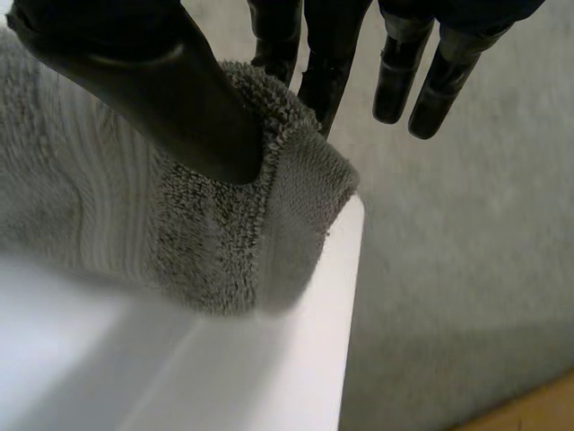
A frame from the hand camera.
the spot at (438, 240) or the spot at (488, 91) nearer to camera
The spot at (488, 91)

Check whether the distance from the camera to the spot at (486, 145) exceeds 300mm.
Yes

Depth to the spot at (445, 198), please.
Roughly 625mm

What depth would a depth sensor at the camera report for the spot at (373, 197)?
Roughly 664mm

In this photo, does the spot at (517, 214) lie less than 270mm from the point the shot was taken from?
No

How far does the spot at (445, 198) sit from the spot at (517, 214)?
Roughly 119mm

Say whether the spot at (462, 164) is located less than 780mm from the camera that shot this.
Yes

